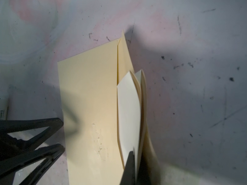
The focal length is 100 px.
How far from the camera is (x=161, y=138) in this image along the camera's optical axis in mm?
102

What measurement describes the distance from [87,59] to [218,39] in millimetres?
144

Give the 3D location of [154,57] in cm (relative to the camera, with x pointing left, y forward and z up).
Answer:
(-3.3, 10.8, 3.4)

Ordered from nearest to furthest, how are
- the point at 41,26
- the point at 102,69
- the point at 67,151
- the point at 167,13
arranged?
the point at 167,13, the point at 102,69, the point at 67,151, the point at 41,26

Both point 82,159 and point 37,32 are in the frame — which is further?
point 37,32

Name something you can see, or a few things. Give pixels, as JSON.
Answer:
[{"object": "pale folded letter", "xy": [128, 104]}]

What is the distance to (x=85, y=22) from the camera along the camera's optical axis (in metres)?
0.15

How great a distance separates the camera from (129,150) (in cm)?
10.0

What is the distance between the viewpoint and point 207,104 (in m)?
0.09

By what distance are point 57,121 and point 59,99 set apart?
3.2cm

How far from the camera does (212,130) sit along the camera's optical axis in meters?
0.08

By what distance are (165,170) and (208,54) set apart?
112 mm

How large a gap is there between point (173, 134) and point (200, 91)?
0.05 m

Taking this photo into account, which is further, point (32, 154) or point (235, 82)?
point (32, 154)

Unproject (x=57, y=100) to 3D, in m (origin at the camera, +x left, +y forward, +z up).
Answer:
(0.101, 0.172, -0.013)

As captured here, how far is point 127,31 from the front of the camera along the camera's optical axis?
4.82 inches

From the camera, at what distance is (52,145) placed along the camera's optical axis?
0.403ft

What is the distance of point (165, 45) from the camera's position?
0.338 ft
